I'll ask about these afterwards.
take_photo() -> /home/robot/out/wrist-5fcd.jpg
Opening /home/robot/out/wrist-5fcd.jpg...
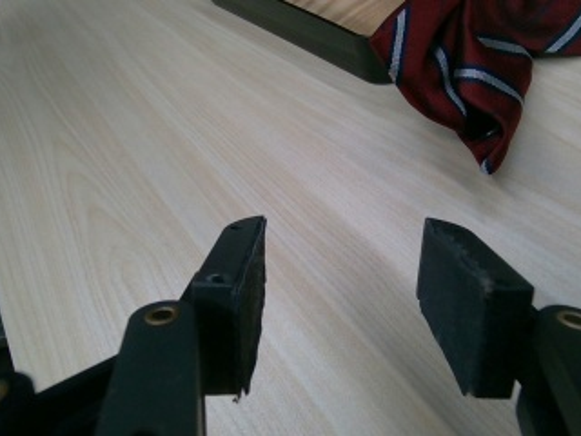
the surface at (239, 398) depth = 15 centimetres
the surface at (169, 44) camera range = 29 centimetres
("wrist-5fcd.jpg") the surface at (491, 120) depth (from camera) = 16 centimetres
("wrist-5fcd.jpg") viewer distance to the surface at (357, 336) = 15 centimetres
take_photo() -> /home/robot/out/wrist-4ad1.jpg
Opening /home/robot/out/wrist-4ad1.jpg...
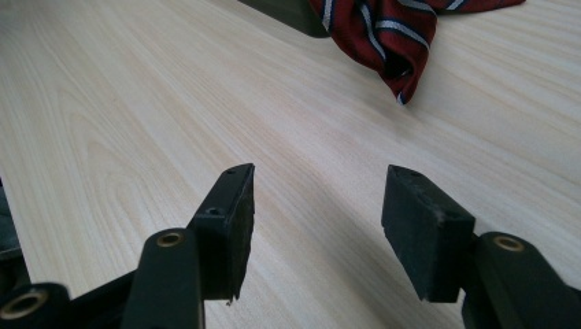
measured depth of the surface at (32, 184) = 21 centimetres
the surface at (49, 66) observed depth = 28 centimetres
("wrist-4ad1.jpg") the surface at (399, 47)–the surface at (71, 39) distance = 31 centimetres
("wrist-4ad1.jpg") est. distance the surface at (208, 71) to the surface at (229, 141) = 6 centimetres
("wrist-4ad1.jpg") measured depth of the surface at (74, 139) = 22 centimetres
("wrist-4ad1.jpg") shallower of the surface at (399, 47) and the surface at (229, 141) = the surface at (399, 47)
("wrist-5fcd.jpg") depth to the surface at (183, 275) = 19 centimetres
